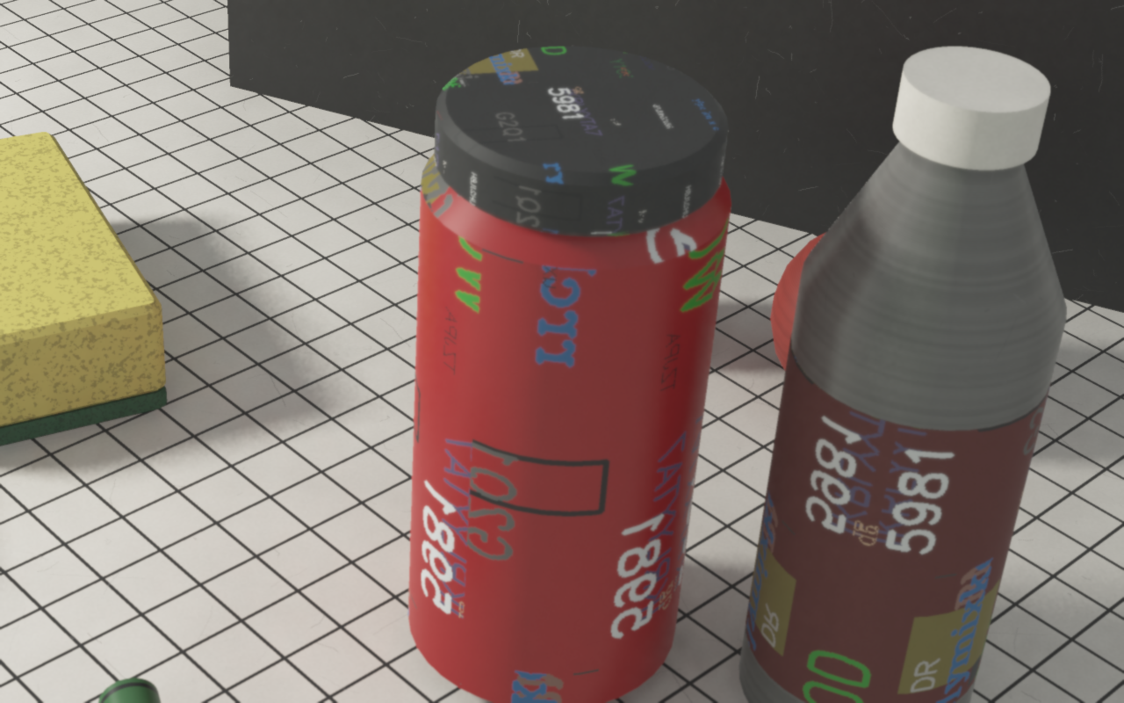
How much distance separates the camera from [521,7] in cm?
67.7

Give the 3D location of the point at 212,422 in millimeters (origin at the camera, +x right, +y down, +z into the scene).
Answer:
(-101, 20, 566)

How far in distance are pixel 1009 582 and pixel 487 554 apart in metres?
0.163

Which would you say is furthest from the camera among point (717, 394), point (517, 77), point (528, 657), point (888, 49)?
point (888, 49)

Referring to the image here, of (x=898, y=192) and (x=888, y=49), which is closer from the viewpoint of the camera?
(x=898, y=192)

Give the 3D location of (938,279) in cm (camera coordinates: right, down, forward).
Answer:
(7.7, -1.5, 40.2)

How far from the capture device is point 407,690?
1.576 ft

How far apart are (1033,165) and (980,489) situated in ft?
0.775

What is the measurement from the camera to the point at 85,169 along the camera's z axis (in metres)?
0.683

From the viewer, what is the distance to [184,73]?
0.749 metres

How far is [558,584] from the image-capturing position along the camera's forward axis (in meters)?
0.447

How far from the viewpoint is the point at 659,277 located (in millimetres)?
406

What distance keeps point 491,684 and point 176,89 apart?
34.8cm

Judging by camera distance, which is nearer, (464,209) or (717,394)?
(464,209)

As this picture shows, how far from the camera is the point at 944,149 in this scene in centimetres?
39.3

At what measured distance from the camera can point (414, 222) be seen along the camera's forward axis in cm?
66.7

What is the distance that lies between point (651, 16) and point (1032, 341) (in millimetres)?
283
